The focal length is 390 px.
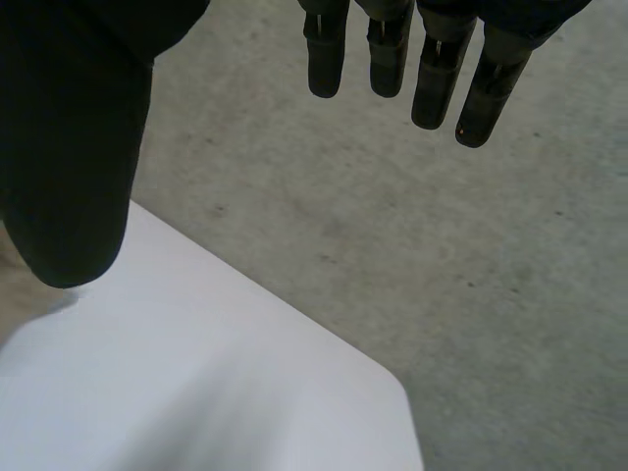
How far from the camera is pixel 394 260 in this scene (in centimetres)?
66.3

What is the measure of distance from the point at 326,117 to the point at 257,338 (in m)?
0.36

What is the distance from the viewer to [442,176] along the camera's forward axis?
0.63 meters

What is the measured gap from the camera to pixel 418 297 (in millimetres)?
669

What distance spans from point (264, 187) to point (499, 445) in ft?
2.07

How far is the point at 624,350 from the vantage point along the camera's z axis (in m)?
0.64

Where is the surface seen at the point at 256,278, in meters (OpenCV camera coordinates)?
(-0.097, 0.082, 0.694)

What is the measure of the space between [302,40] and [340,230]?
1.034 feet

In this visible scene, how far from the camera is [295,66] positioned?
628 millimetres

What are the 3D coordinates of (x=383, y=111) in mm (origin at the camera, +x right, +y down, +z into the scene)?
(117, -196, 625)

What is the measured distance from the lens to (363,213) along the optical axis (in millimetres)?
655

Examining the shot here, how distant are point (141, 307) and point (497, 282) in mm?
549

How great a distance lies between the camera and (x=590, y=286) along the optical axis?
0.63 m

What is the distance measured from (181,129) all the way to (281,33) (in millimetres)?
231

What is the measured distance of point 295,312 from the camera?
0.69m

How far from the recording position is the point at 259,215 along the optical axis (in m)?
0.68

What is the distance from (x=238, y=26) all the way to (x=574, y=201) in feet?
2.01

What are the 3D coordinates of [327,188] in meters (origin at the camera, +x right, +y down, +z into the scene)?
(0.028, -0.073, 0.655)
